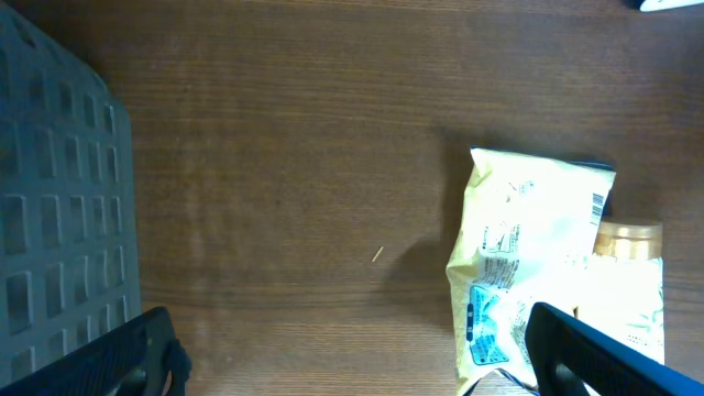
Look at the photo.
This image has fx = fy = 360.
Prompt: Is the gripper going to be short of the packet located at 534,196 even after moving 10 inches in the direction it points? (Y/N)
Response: N

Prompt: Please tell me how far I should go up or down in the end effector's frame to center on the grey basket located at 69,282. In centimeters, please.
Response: Shift 6.9 centimeters down.

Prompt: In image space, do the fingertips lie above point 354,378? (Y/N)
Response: Y.

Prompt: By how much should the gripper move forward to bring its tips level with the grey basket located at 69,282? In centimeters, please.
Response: 10.0 centimeters.

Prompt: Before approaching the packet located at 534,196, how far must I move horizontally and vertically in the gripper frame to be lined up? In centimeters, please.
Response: Go 14.8 centimeters right and 5.4 centimeters down.

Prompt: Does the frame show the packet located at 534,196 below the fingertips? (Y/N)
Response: N.

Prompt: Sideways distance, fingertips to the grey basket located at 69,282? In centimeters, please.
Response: Roughly 17.3 centimeters left.

